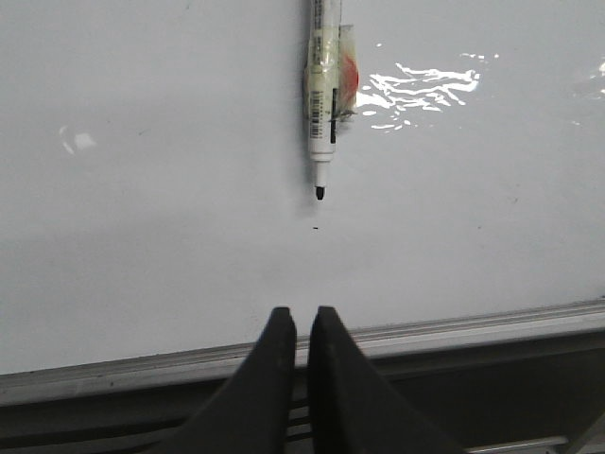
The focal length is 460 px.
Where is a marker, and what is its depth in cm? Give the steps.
Location: (322, 59)
Edge pixels: (308, 99), (337, 100)
Span in the image = √((337 - 308)² + (100 - 99)²) = 29 px
Physical span ≈ 1.4 cm
Distance = focal length × physical span / span in the image = 460 × 1.4 / 29 = 22.2 cm
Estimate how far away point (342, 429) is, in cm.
7.2
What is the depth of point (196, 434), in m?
0.064
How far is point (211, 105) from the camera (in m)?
0.254
